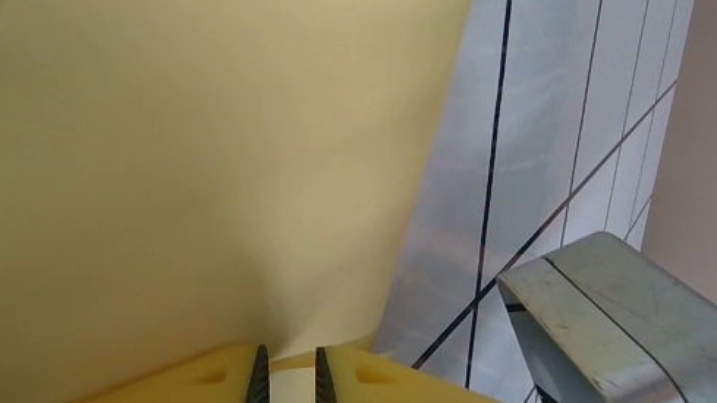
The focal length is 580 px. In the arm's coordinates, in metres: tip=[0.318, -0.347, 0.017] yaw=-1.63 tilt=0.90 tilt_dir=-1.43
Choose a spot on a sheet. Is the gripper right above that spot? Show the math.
Sheet: pixel (213, 98)
Going straight down, the gripper lands at: (253, 351)
Gap right in the picture ≈ -0.008 m
Gap up in the picture ≈ 0.045 m
Picture right, in the arm's axes = (cos(yaw), sin(yaw)) = (cos(-1.63), sin(-1.63)) = (-0.059, -0.998)
Picture up, in the arm's axes = (-sin(yaw), cos(yaw)) = (0.998, -0.059)
Move = gap right × picture right + gap up × picture up = -0.008 × (-0.059, -0.998) + 0.045 × (0.998, -0.059) = (0.045, 0.005) m
Target = tip + move = (0.318, -0.347) + (0.045, 0.005) = (0.363, -0.342) m
Length of the move = √(0.045² + 0.005²) = 0.045 m
Lined up (within 0.02 m)? 0.045 ≥ 0.02, so no
